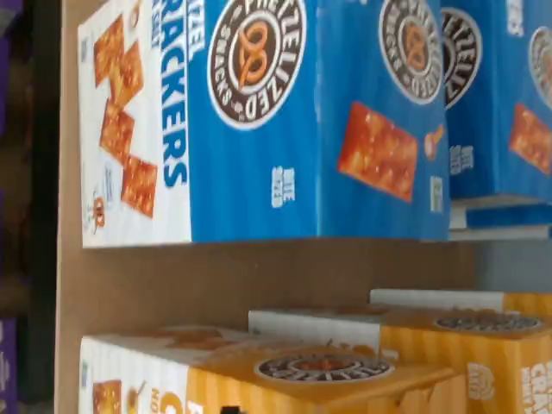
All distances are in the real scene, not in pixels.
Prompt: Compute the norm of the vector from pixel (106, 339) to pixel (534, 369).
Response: Somewhere around 8.9 inches.

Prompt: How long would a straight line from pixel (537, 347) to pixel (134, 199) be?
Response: I get 8.2 inches.

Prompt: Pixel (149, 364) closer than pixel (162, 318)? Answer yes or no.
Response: Yes

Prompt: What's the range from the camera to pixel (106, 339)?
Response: Close to 11.8 inches.

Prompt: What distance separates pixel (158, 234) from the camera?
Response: Approximately 9.6 inches.

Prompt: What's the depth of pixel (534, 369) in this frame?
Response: Its depth is about 9.5 inches.

